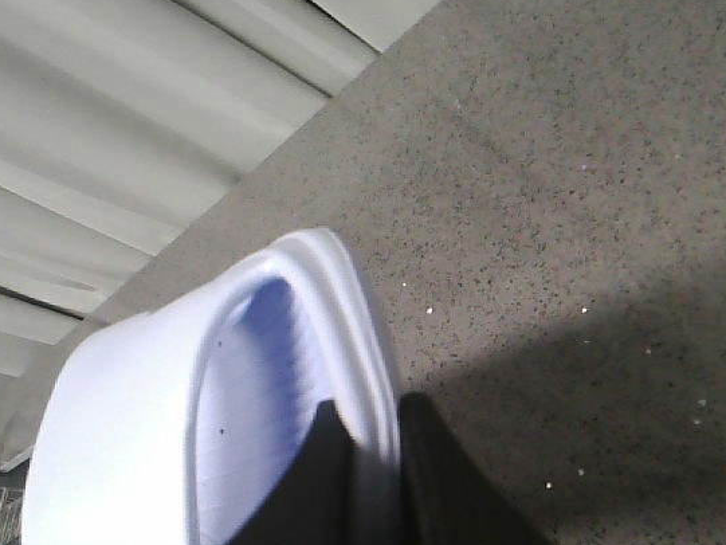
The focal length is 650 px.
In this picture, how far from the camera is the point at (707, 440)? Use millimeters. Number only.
282
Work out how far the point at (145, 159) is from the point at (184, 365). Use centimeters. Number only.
68.0
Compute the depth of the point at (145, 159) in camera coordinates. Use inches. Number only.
30.2
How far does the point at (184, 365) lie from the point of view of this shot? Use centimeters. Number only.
14.0
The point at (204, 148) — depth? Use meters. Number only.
0.765
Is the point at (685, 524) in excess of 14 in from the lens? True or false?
False.
